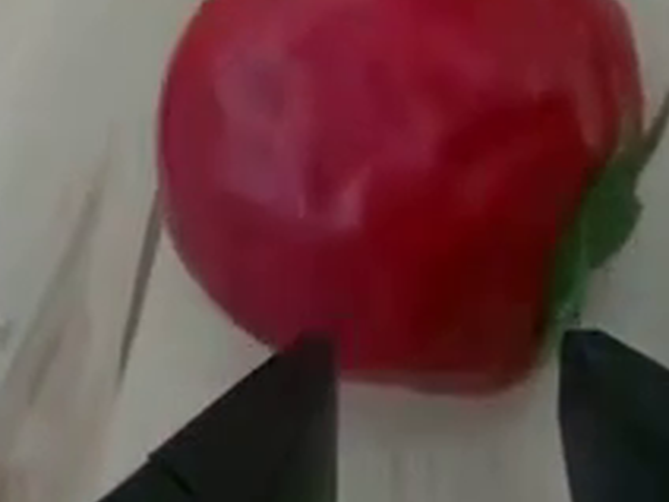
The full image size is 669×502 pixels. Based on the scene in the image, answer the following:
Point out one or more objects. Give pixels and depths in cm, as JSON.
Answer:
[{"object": "strawberry", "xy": [402, 197], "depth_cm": 11.5}]

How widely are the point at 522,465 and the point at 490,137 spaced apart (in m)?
0.064

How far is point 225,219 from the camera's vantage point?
0.413ft

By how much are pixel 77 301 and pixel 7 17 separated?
6.2 centimetres

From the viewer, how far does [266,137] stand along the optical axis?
12.0 centimetres

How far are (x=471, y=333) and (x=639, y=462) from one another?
0.040 meters

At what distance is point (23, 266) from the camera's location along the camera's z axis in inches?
7.19

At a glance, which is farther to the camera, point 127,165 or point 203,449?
point 127,165

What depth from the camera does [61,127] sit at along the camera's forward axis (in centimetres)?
19.1

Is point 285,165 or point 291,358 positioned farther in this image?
point 285,165

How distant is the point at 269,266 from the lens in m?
0.124

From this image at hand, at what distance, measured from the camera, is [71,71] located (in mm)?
194

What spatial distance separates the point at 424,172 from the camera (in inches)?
4.51

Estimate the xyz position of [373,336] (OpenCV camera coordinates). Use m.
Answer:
(0.005, 0.010, 0.123)

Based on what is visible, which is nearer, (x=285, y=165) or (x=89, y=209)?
(x=285, y=165)

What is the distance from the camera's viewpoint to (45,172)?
0.188 m

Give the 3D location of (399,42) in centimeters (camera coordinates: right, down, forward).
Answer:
(0.8, -2.4, 11.8)
